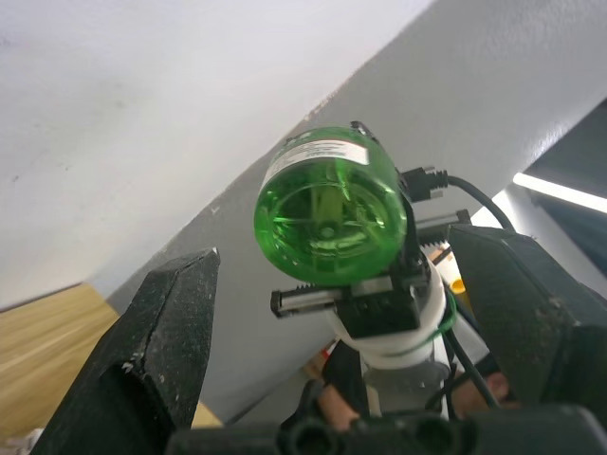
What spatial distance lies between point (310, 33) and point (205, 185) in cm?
28.4

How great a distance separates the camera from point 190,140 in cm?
40.0

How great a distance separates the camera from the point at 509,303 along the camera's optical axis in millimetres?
75

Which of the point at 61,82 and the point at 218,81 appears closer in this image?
the point at 61,82

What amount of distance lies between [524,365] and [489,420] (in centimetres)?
3.0

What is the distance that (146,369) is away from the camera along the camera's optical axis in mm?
61

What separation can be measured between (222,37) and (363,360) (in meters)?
0.26

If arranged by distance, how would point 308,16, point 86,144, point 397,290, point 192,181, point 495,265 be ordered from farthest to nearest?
point 192,181 → point 308,16 → point 86,144 → point 397,290 → point 495,265

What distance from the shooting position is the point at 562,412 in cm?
4.5

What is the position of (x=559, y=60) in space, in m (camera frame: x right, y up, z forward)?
(0.474, 0.310, 0.696)

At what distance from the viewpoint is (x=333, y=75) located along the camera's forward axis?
0.60m

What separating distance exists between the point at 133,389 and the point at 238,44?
31.2 centimetres

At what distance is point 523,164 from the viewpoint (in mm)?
817

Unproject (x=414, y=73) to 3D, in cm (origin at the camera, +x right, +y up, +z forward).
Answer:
(18.5, 25.5, 62.5)

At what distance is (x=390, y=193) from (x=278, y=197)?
1.52 inches

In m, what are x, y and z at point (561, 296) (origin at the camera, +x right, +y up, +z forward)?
(0.044, -0.012, 0.064)

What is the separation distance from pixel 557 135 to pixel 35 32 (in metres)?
0.93

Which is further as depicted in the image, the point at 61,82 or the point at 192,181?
the point at 192,181

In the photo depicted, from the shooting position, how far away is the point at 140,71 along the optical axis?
0.821ft

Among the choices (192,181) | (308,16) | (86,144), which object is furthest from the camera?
(192,181)

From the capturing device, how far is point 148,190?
1.420ft

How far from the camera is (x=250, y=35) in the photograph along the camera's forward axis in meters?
0.32

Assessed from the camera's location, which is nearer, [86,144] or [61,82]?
[61,82]
